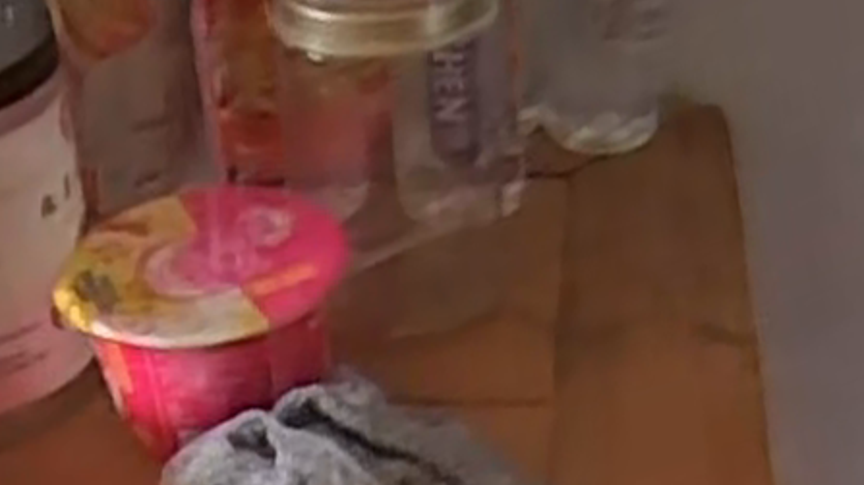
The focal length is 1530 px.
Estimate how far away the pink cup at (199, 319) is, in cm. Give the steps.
Edges: (96, 357), (345, 232)
Real size ~ 10.4 cm
Size in pixels = sqrt((345 - 96)**2 + (357 - 232)**2) = 279 px
Depth = focal length * real size / size in pixels = 1530 * 10.4 / 279 = 57.0 cm
